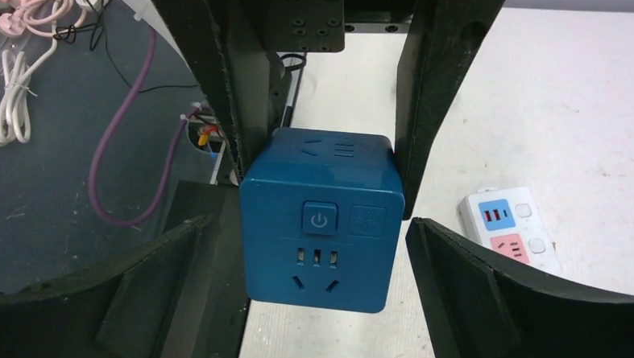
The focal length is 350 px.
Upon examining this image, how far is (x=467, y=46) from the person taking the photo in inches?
4.21

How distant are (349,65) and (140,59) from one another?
1.136ft

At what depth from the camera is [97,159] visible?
503 millimetres

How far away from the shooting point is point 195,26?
0.11 m

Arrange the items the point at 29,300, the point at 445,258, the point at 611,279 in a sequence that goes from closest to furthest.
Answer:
the point at 29,300, the point at 445,258, the point at 611,279

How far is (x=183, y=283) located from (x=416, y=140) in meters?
0.10

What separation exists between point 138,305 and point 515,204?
1.364ft

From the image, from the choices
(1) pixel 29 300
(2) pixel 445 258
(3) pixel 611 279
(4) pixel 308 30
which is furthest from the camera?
(3) pixel 611 279

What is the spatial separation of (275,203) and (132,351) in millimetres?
62

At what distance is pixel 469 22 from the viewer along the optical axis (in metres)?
0.10

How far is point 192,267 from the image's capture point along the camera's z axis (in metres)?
0.12

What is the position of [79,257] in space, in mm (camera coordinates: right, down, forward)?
(-308, 101, 448)

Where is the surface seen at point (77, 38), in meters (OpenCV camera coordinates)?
(-0.424, -0.250, 0.617)

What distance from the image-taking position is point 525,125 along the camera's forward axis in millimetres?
474

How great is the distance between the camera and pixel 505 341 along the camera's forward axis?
77mm

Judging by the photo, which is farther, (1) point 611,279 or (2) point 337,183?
(1) point 611,279

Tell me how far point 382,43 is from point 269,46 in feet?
1.44

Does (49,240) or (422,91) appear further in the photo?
(49,240)

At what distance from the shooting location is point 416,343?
1.236 ft

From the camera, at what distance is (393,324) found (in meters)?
0.39

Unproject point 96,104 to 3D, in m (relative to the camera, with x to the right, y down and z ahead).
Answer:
(-0.349, -0.117, 0.551)

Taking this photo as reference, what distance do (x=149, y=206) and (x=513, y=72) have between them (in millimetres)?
553
